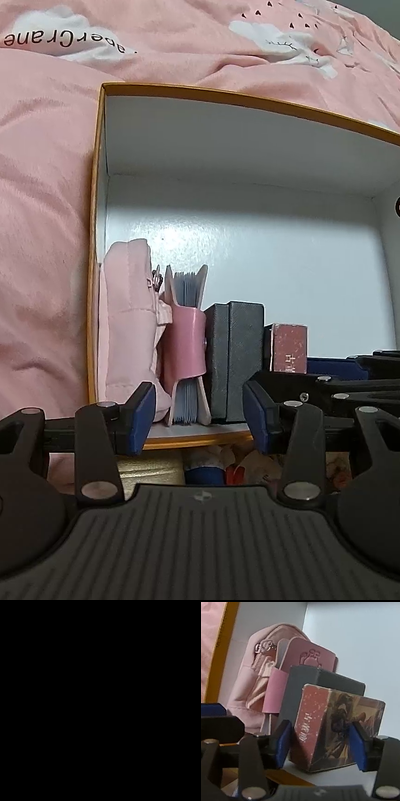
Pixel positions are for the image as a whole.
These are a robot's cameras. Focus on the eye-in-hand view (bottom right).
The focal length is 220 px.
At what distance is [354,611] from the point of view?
235 mm

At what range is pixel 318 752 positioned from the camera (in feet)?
0.440

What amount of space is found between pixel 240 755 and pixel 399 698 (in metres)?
0.156

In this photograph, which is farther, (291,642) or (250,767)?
(291,642)

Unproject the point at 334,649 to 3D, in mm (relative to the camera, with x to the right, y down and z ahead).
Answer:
(37, -58, 248)

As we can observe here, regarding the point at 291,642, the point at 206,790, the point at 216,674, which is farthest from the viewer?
the point at 216,674

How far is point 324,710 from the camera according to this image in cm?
13.0

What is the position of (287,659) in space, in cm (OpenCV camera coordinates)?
(-1.2, -3.6, 19.3)

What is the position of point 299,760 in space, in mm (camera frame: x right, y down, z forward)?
(-1, 36, 138)

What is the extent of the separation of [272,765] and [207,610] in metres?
0.277

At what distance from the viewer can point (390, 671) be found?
7.89 inches

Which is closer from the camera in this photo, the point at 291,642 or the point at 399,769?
the point at 399,769

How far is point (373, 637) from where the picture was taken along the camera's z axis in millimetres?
217

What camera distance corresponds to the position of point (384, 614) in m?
0.210

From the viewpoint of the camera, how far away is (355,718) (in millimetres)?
157

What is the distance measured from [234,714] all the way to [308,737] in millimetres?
94

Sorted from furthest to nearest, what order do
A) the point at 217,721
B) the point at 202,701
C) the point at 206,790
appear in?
the point at 202,701
the point at 217,721
the point at 206,790

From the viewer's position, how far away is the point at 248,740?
0.101 metres

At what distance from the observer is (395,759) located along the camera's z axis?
77mm

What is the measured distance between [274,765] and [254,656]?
5.31 inches

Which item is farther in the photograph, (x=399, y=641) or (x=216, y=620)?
(x=216, y=620)

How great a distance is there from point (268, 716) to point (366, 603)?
0.158m

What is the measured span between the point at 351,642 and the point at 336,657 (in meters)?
0.025
